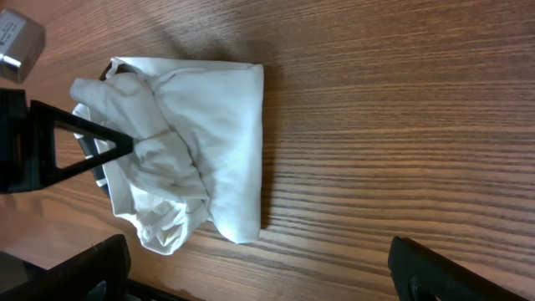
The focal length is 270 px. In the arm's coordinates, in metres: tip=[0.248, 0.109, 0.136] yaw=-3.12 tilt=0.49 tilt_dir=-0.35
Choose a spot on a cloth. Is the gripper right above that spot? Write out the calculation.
Cloth: pixel (185, 104)
Spot straight below the gripper: (345, 151)
Error right in the picture: about -0.130 m
Error up in the picture: about 0.036 m
Picture right, in the arm's axes = (cos(yaw), sin(yaw)) = (cos(-3.12), sin(-3.12)) = (-1.000, -0.022)
Picture up, in the arm's axes = (-sin(yaw), cos(yaw)) = (0.022, -1.000)
Move = error right * picture right + error up * picture up = -0.130 * (-1.000, -0.022) + 0.036 * (0.022, -1.000) = (0.131, -0.033) m
New position = tip + move = (0.248, 0.109) + (0.131, -0.033) = (0.379, 0.076) m
Distance to move = sqrt(0.131^2 + (-0.033)^2) = 0.135 m
Lined up (within 0.02 m)? 0.135 >= 0.02, so no
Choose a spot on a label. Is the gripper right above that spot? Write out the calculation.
Label: pixel (13, 24)
Spot straight below the gripper: (345, 151)
Error right in the picture: about -0.210 m
Error up in the picture: about 0.094 m
Picture right, in the arm's axes = (cos(yaw), sin(yaw)) = (cos(-3.12), sin(-3.12)) = (-1.000, -0.022)
Picture up, in the arm's axes = (-sin(yaw), cos(yaw)) = (0.022, -1.000)
Move = error right * picture right + error up * picture up = -0.210 * (-1.000, -0.022) + 0.094 * (0.022, -1.000) = (0.212, -0.089) m
New position = tip + move = (0.248, 0.109) + (0.212, -0.089) = (0.460, 0.020) m
Distance to move = sqrt(0.212^2 + (-0.089)^2) = 0.230 m
Lined up (within 0.02 m)? 0.230 >= 0.02, so no
